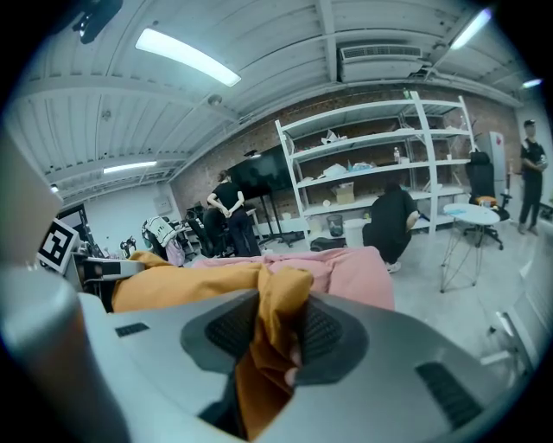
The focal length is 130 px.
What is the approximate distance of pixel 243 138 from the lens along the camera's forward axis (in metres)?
2.443

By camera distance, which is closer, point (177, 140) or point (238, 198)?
point (238, 198)

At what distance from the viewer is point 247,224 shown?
2.065 m

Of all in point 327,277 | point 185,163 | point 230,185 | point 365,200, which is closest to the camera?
point 327,277

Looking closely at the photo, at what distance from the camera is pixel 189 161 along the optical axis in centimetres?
307.8

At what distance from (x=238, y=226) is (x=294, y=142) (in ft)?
5.747

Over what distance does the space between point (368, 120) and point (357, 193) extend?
1.247 meters

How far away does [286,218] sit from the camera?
8.791 feet

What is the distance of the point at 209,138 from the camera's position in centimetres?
266.6

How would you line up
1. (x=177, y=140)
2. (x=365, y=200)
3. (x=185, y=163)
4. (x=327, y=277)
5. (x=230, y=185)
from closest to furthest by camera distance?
(x=327, y=277), (x=365, y=200), (x=230, y=185), (x=177, y=140), (x=185, y=163)

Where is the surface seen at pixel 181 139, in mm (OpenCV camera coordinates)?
(-2268, -1992, 2346)

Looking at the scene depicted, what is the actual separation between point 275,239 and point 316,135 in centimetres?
213.9

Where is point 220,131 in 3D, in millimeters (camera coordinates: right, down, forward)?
(-1314, -2135, 2481)

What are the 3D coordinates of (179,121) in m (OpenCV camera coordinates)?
(-1.857, -1.930, 1.720)

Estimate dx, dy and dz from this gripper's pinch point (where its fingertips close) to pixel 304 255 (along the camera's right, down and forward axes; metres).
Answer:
(0.081, 0.036, 0.251)

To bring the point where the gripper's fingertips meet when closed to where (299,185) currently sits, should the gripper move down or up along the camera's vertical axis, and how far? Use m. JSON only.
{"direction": "up", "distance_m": 0.598}

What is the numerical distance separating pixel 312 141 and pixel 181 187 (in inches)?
164.30

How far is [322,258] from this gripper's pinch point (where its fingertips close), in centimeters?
25.8

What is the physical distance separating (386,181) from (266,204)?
227.3cm

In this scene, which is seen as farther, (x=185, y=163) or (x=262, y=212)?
(x=185, y=163)

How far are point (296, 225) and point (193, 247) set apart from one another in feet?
11.347

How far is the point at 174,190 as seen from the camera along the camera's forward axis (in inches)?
155.71

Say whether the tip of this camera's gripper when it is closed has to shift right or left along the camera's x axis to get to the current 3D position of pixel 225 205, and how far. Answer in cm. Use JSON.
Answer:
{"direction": "left", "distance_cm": 80.5}

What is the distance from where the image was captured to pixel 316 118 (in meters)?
1.392

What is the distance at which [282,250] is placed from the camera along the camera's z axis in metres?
2.247

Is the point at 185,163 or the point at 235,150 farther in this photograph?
the point at 185,163

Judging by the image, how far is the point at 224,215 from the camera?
218.8cm
